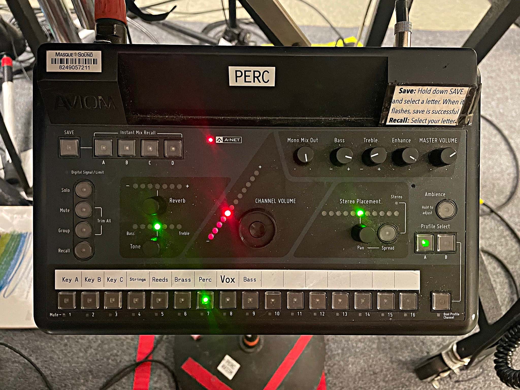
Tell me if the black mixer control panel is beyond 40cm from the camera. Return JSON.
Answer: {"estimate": false}
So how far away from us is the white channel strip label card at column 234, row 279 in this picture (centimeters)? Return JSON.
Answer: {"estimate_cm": 29}
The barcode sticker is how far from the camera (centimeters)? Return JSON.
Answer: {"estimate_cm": 27}
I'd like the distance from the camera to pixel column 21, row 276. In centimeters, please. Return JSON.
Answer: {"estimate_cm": 44}
